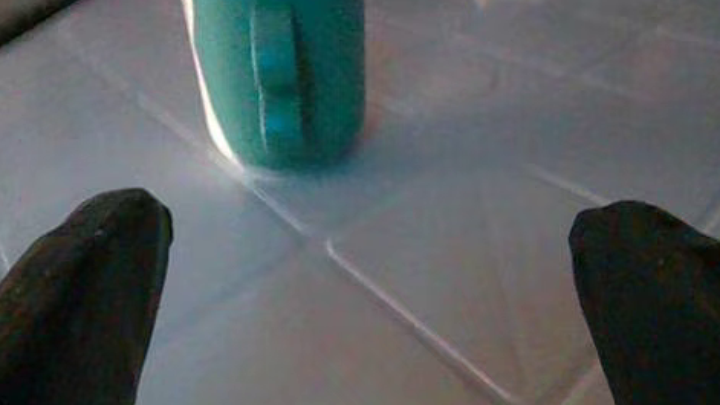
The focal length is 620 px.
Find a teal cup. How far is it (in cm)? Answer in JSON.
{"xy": [275, 20], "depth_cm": 23.8}
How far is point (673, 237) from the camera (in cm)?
8.1
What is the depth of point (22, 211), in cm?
28.0
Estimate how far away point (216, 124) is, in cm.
29.0
